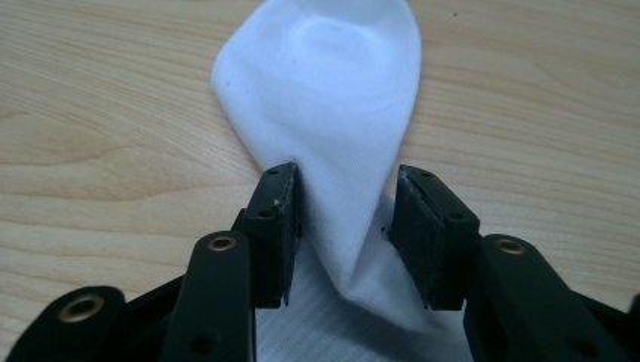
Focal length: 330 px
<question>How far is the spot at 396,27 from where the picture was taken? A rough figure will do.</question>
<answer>15 centimeters.</answer>
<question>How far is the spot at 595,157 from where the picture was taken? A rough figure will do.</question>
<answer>13 centimeters.</answer>
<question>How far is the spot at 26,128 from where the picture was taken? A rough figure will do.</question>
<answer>14 centimeters.</answer>
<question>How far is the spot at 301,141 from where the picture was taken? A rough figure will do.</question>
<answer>11 centimeters.</answer>
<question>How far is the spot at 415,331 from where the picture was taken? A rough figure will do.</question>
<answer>8 centimeters.</answer>
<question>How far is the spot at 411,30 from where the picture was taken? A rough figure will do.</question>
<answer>15 centimeters.</answer>
